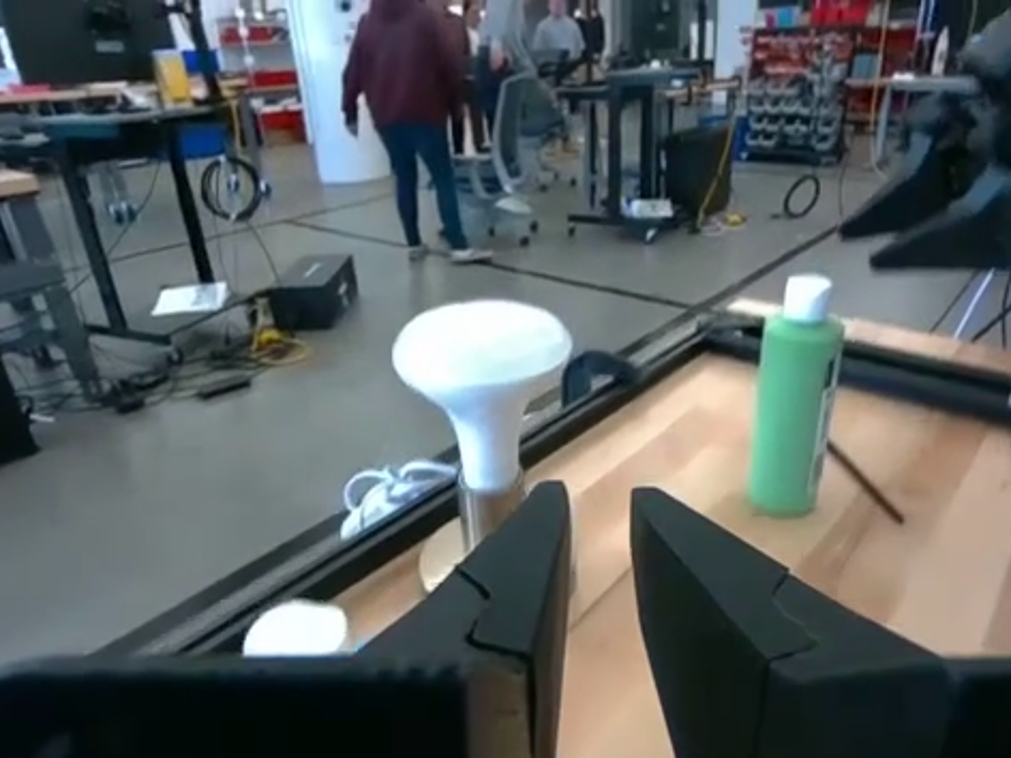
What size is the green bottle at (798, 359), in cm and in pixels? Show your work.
Physical size: about 16.6 cm
Edges: (775, 514), (812, 275)
Apparent size = sqrt((812 - 775)^2 + (514 - 275)^2) = 242 px
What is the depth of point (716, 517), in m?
0.488
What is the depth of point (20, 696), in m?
0.036
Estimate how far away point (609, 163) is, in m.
4.297
